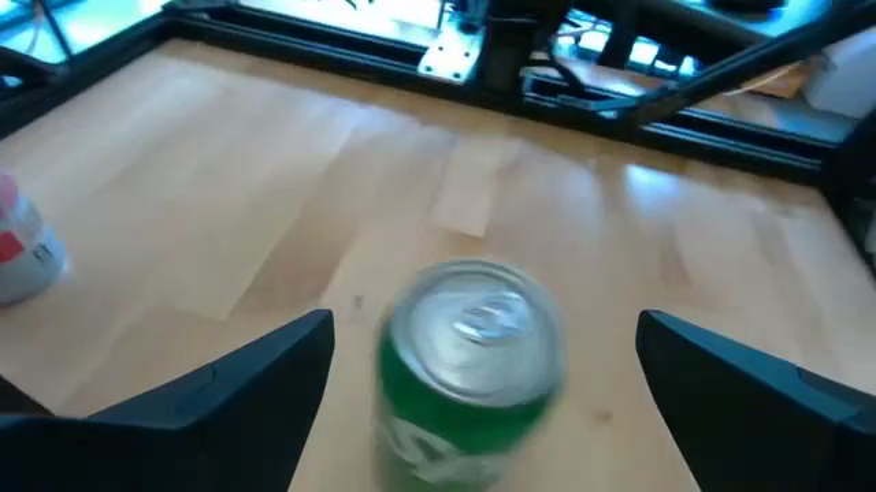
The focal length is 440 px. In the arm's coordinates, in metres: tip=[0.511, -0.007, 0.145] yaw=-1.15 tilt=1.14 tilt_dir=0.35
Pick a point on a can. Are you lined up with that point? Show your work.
Can: at (471, 362)
Where the gripper would land, going straight down: (459, 393)
Gap right in the image ≈ 0.004 m
Gap up in the image ≈ 0.009 m
Image right, in the arm's axes = (cos(yaw), sin(yaw)) = (cos(-1.15), sin(-1.15)) = (0.408, -0.913)
Image up, in the arm's axes = (-sin(yaw), cos(yaw)) = (0.913, 0.408)
Move = gap right · image right + gap up · image up = 0.004 · (0.408, -0.913) + 0.009 · (0.913, 0.408) = (0.010, 0.000) m
Target = tip + move = (0.511, -0.007) + (0.010, 0.000) = (0.521, -0.007) m
Distance to move = √(0.010² + 0.000²) = 0.010 m
Lined up (within 0.02 m)? 0.010 < 0.02, so yes
